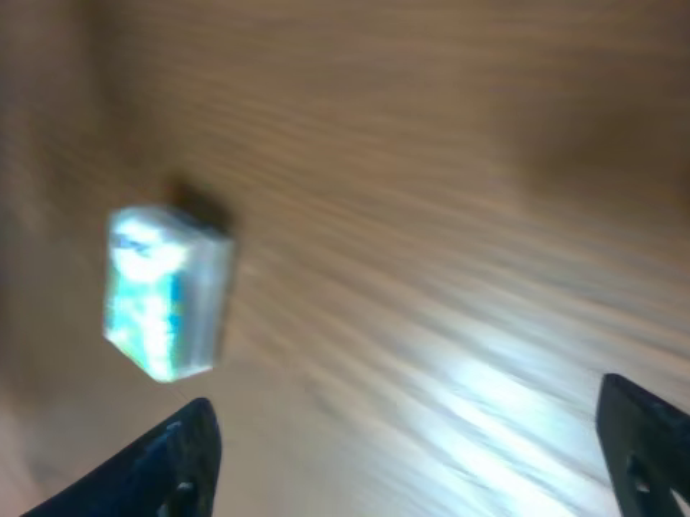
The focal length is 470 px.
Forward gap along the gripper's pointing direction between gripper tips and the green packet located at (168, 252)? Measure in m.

0.121m

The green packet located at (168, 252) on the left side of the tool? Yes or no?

yes

